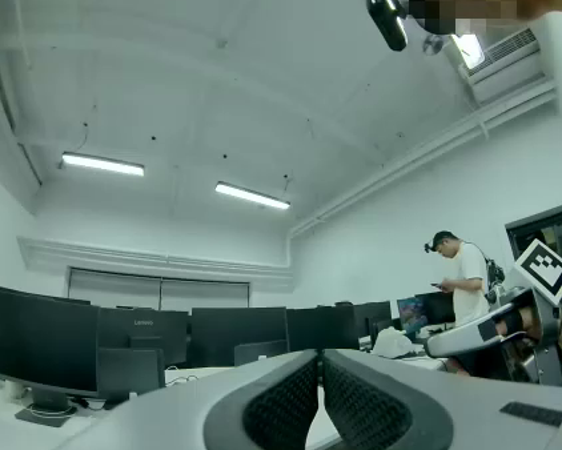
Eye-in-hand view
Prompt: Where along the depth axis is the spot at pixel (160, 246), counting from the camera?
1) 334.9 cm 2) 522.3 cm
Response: 1

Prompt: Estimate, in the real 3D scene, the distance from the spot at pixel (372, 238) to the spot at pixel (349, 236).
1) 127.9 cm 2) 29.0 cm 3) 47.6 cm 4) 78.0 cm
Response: 3

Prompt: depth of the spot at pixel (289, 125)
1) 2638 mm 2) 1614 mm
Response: 1

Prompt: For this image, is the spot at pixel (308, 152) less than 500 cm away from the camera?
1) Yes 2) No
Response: 1

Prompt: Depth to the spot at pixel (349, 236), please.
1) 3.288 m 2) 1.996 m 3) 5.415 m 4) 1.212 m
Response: 1

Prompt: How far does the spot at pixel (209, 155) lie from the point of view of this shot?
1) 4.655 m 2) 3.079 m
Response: 2

